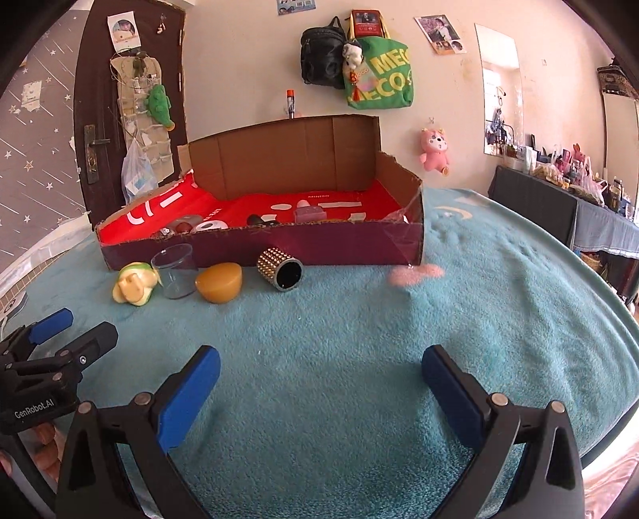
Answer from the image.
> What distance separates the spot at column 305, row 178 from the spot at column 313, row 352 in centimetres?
Approximately 35.1 cm.
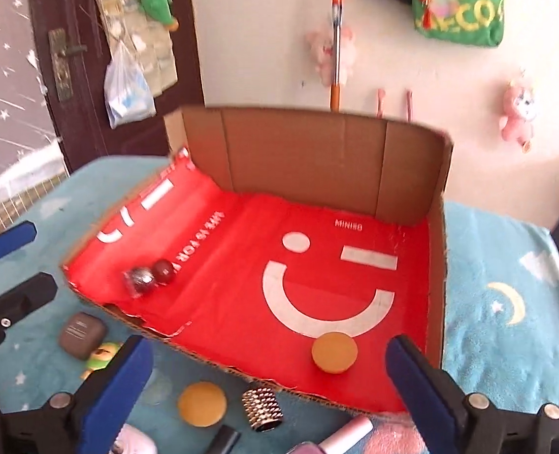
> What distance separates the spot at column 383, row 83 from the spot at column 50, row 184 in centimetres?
Approximately 122.2 cm.
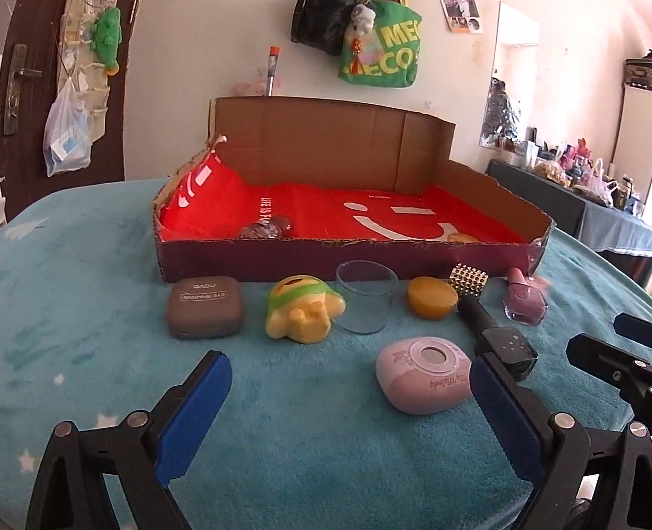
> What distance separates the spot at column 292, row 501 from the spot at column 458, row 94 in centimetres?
Approximately 157.3 cm.
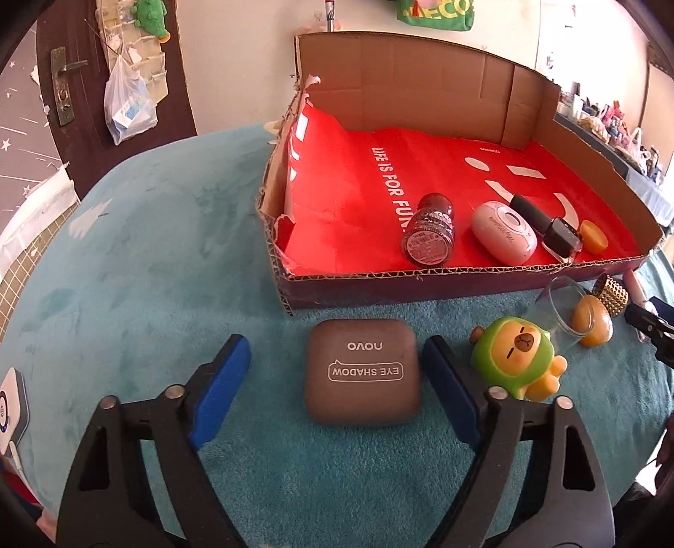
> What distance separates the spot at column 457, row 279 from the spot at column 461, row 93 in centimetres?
Approximately 29.3 cm.
